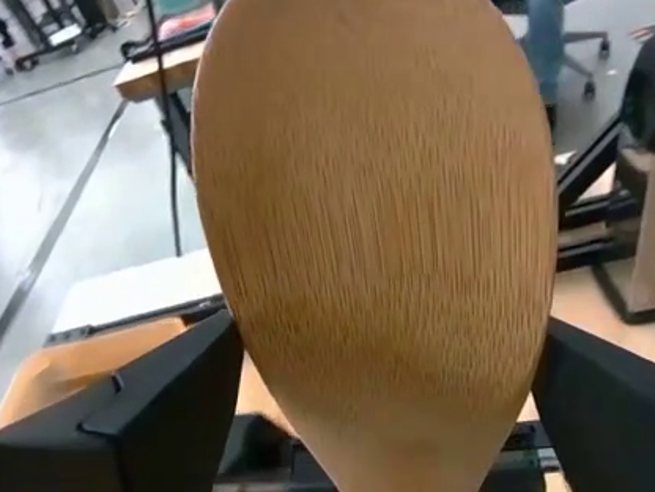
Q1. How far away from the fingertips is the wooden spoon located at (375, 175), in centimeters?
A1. About 4.1 centimeters from the wooden spoon located at (375, 175).

